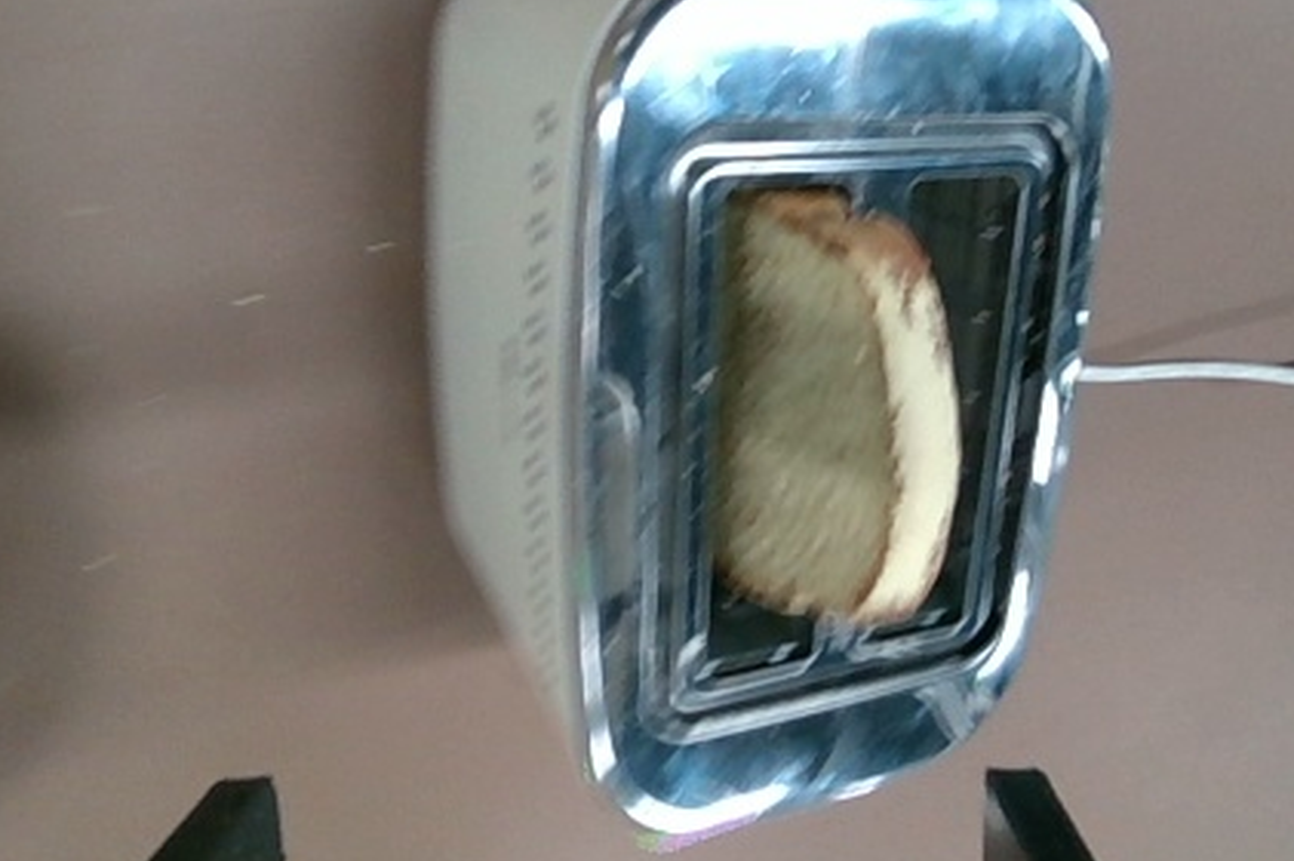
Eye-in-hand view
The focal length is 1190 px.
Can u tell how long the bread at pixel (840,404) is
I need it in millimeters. about 98mm
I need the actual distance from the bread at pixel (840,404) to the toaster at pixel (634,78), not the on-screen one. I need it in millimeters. about 88mm
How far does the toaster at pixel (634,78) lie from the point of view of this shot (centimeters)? about 26.1cm
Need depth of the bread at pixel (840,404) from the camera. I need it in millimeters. about 278mm
